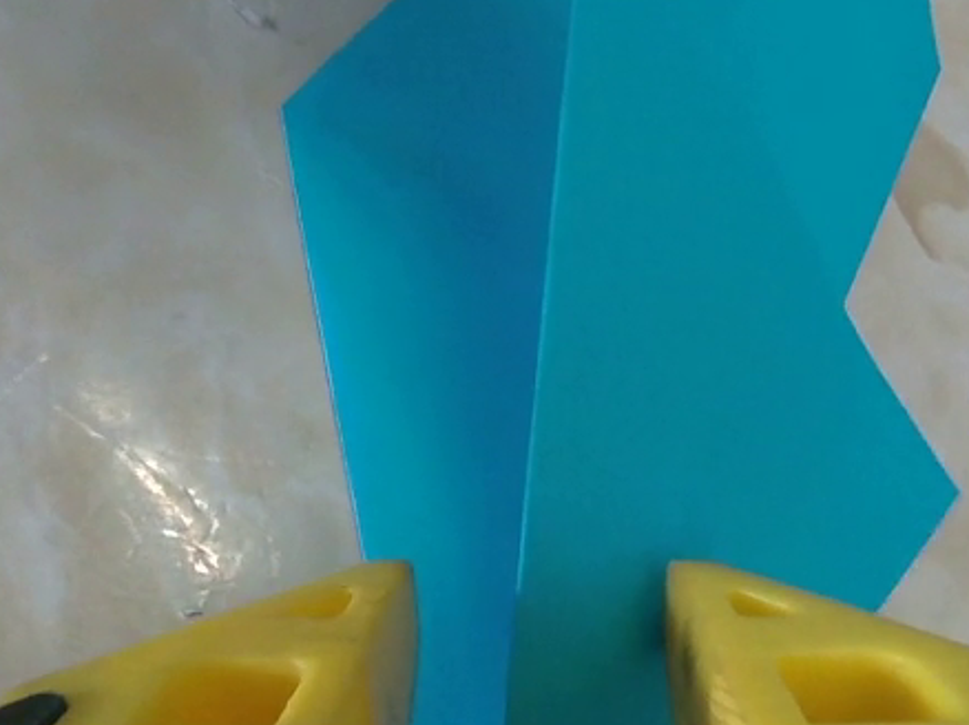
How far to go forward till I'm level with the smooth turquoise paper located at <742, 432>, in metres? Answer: 0.026
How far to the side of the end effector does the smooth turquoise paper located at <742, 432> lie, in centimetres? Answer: 2.6 right
